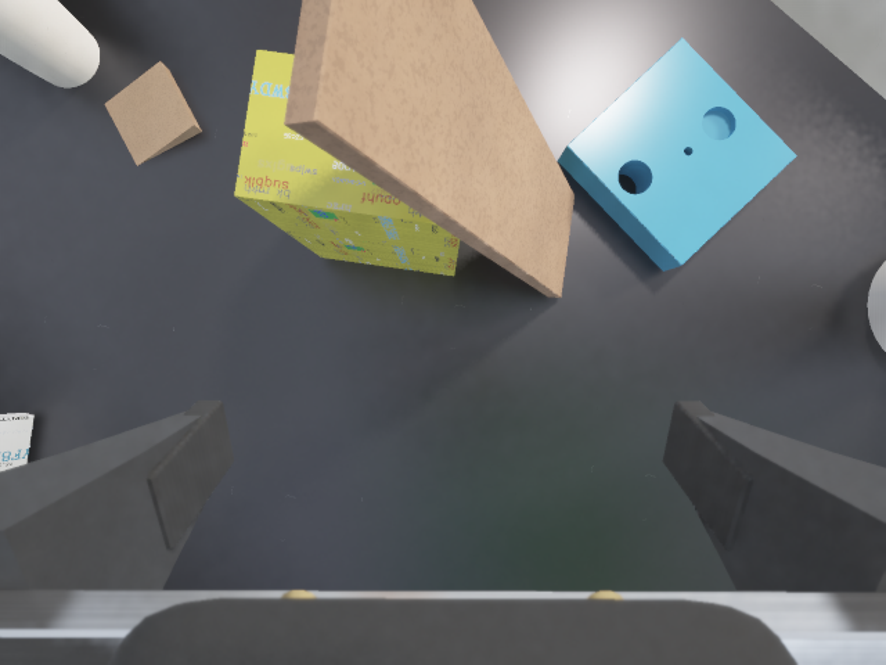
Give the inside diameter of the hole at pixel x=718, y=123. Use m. 0.021 m
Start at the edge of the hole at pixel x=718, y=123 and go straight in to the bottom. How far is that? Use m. 0.005 m
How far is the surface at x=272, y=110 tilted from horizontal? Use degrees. 0°
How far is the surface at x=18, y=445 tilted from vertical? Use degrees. 20°
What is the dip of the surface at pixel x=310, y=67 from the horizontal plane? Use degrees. 27°
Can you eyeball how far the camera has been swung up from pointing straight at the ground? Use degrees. 1°
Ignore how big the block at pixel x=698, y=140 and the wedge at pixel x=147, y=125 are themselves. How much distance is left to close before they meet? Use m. 0.241 m
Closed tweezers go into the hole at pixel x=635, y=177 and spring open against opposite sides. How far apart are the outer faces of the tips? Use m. 0.022 m
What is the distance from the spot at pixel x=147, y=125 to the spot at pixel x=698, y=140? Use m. 0.358 m
